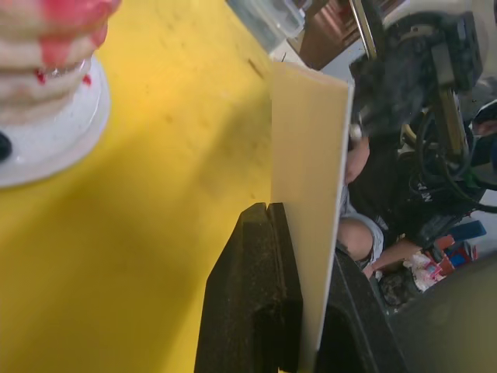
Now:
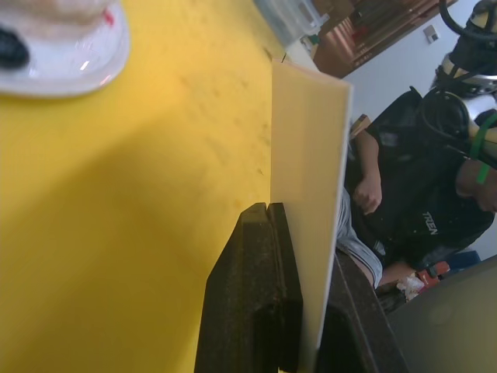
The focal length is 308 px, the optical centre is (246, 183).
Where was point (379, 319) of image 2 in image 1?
on the gripper
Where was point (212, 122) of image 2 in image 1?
[201, 156]
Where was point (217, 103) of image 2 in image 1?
[204, 134]
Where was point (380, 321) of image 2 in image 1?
on the gripper
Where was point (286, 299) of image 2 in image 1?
on the gripper
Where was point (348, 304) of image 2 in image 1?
on the gripper
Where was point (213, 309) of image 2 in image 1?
on the gripper
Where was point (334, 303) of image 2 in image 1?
on the gripper
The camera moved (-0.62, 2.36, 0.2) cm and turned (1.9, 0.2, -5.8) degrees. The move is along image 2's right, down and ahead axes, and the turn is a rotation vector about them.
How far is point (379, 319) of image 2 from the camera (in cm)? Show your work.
Same point in image 1: it moves with the camera, so can't triangulate
Estimated depth: about 5.7 cm
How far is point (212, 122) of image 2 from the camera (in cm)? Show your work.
Same point in image 1: (201, 156)
Lens distortion: small
With the camera's turn undone = (201, 156) rotated by (-1.9, -0.2, 5.8) degrees = (202, 162)
Shift in y = 162 - 122 = 40 px
Pixels from centre = 162 - 183 = -21 px
Depth = (focal length * move down - pixels from centre * move ahead) / shift = (308 * 2.36 - (-21) * 0.2) / 40 = (726.88 - (-4.2)) / 40 = 731.08 / 40 = 18.3 cm
